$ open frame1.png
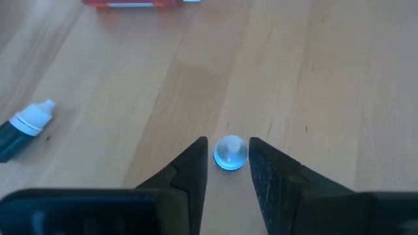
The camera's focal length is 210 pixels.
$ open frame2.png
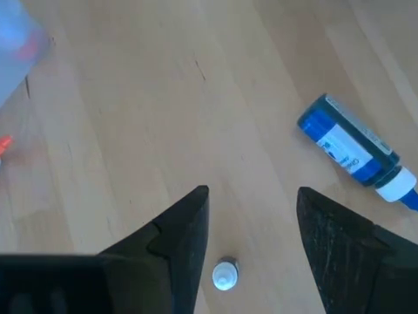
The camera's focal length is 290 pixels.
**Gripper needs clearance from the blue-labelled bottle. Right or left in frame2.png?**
left

